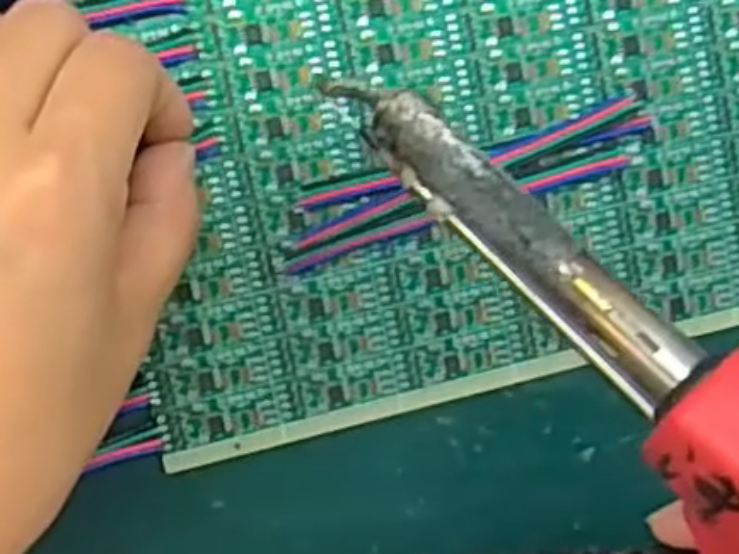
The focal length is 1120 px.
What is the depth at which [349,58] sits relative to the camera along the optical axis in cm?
29.1

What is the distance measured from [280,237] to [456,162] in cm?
7.0

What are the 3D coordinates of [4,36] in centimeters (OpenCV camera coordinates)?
(-7.8, -5.1, 23.4)

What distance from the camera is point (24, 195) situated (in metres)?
0.204

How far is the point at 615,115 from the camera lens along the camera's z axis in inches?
12.02

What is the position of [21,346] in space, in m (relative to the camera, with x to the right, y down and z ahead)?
(-0.066, 0.013, 0.208)

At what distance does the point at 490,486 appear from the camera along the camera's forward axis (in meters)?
0.311

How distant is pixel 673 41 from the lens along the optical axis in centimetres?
30.6

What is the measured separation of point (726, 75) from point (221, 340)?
0.153 m

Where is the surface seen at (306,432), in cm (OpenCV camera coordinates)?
(-1.7, 4.2, 29.9)

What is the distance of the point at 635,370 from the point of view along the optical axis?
22.1cm

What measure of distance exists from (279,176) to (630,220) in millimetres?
97

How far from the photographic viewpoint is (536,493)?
1.030 feet

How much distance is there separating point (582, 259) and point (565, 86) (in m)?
0.090

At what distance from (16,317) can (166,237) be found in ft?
0.181

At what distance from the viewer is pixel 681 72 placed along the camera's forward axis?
0.308m

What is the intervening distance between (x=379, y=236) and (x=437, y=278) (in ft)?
0.064

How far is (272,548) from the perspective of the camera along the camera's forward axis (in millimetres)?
301
